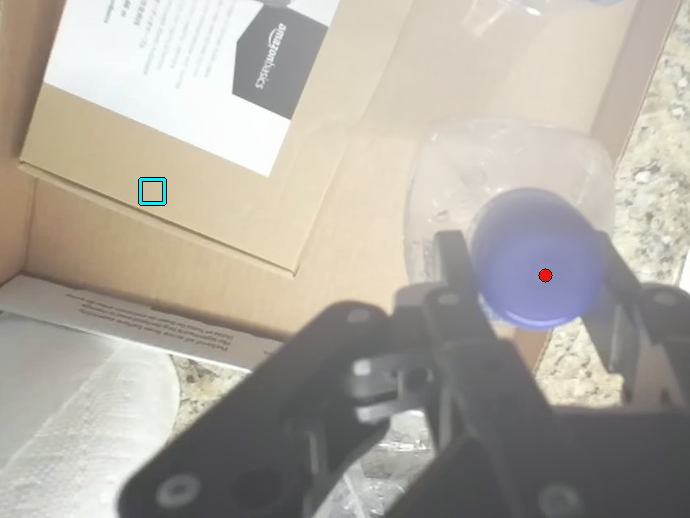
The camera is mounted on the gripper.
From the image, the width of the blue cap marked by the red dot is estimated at three centimetres.
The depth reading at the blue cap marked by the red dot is fifteen centimetres.
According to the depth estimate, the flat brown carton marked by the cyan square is thirty-six centimetres from the camera.
